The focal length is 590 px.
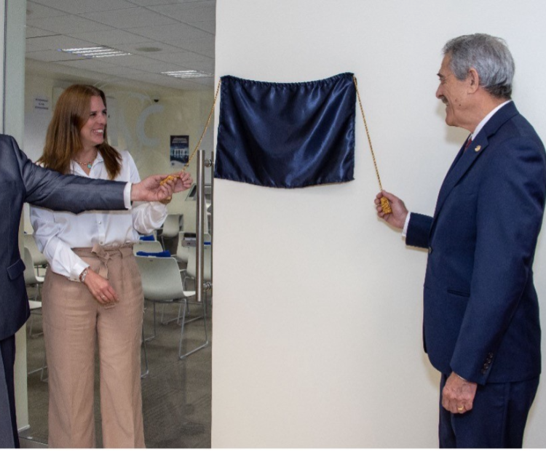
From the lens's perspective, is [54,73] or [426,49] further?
[54,73]

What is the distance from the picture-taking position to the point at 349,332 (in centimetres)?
256

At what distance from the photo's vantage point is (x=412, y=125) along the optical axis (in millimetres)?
2383

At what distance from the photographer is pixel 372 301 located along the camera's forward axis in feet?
8.23

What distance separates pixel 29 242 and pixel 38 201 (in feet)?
4.70

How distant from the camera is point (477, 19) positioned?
7.34ft

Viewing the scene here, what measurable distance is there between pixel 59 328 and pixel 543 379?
195 centimetres

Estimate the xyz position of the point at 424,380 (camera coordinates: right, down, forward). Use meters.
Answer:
(0.63, 0.65, 2.44)

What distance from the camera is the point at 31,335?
326cm

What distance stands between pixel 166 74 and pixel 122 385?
1.50 m

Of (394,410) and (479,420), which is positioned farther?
(394,410)

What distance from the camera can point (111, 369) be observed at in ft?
8.40

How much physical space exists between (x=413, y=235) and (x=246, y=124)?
3.01 feet

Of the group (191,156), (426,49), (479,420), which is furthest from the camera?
(191,156)

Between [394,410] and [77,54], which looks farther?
[77,54]

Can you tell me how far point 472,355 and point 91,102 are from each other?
5.86ft

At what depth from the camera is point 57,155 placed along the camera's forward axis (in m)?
2.48

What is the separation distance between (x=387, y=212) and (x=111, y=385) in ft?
4.64

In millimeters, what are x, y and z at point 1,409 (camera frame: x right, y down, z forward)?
(-913, 618, 1974)

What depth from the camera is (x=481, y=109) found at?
1.79 metres

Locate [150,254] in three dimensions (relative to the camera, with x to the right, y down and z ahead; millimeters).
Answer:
(-644, 155, 3086)

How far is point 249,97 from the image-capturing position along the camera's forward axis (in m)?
2.63

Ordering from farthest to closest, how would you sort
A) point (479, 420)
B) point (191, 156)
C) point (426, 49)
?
point (191, 156)
point (426, 49)
point (479, 420)
